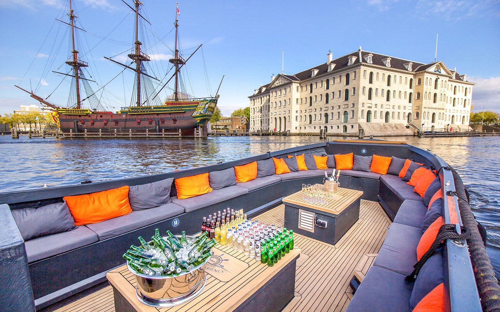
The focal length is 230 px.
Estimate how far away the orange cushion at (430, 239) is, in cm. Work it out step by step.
Endpoints: (442, 216), (417, 257)
Physical size: about 42.9 cm
Size in the image = sqrt((442 - 417)^2 + (257 - 216)^2) = 48 px
Depth = focal length * physical size / size in the image = 230 * 42.9 / 48 = 205.6 cm
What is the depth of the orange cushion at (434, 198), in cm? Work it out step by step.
Endpoints: (440, 188), (428, 209)
Physical size: about 31.8 cm
Size in the image = sqrt((440 - 428)^2 + (209 - 188)^2) = 24 px
Depth = focal length * physical size / size in the image = 230 * 31.8 / 24 = 304.8 cm
